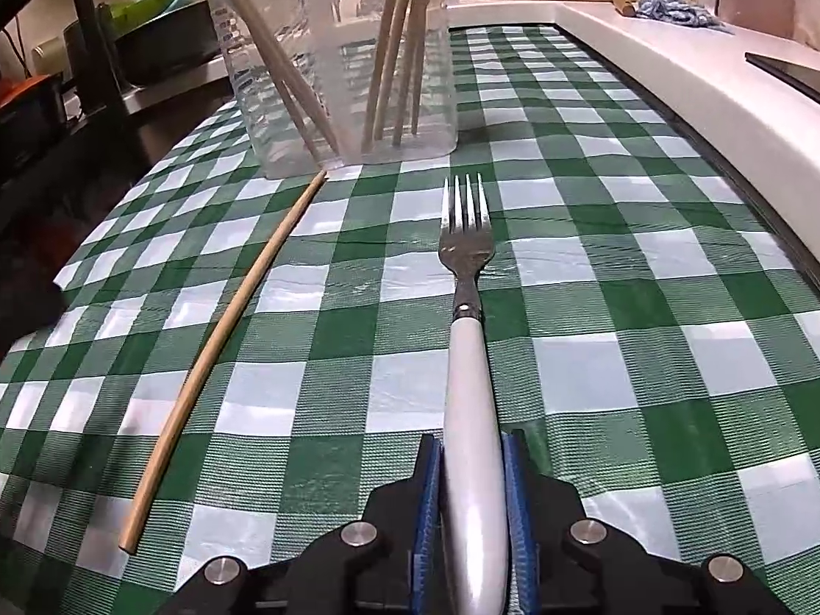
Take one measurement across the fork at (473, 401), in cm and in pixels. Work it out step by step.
Physical size ≈ 1.5 cm
Opposite edges: (444, 403), (494, 400)
Size in pixels = √((494 − 444)² + (403 − 400)²) = 50 px
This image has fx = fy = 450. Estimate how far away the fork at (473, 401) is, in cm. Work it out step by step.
Depth = focal length × physical size ÷ size in pixels = 450 × 1.5 ÷ 50 = 13.5 cm
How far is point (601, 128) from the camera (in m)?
0.289
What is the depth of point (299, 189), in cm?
26.0
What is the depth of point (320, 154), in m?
0.268
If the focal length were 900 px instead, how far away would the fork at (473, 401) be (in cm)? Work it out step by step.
Depth = focal length × physical size ÷ size in pixels = 900 × 1.5 ÷ 50 = 27.0 cm
